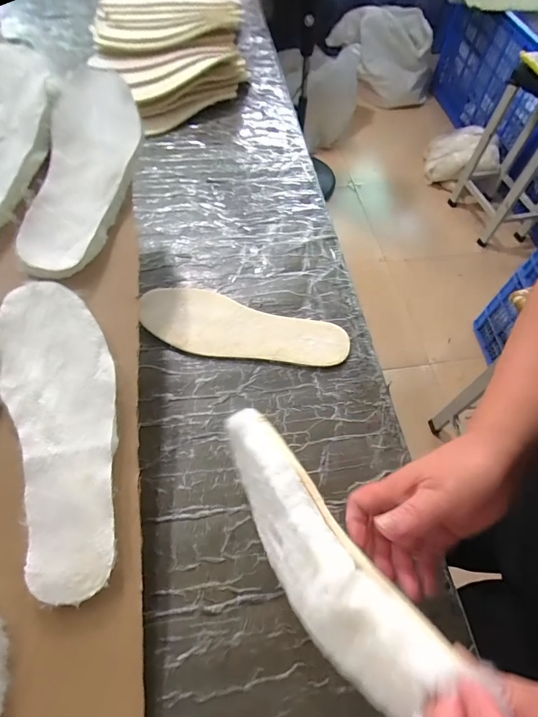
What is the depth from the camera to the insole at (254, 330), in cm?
49.4
